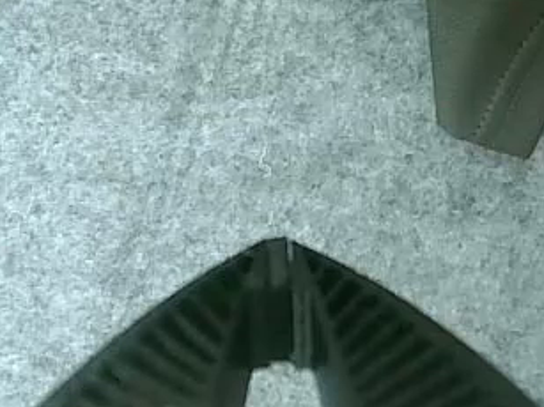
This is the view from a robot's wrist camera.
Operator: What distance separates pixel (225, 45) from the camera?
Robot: about 22.3 centimeters
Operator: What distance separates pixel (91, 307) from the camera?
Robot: about 25.2 centimeters
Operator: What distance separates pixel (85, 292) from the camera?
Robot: about 25.1 centimeters
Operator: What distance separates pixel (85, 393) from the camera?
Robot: about 9.7 centimeters
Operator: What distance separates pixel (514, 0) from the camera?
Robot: about 19.8 centimeters
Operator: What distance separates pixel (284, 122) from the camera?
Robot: about 22.9 centimeters
